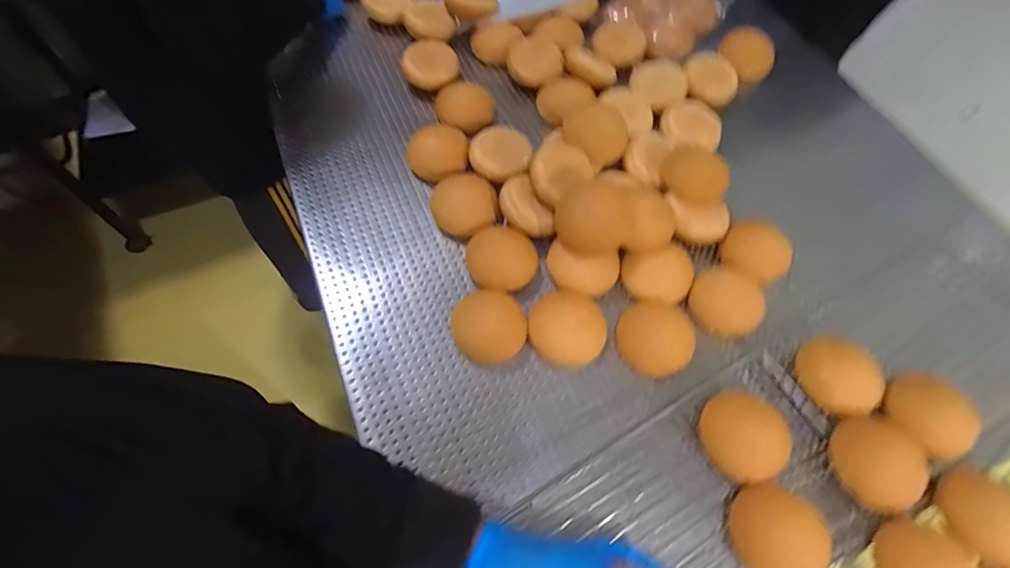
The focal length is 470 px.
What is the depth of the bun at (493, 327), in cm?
63.1
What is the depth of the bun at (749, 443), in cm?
56.1
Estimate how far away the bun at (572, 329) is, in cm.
63.7
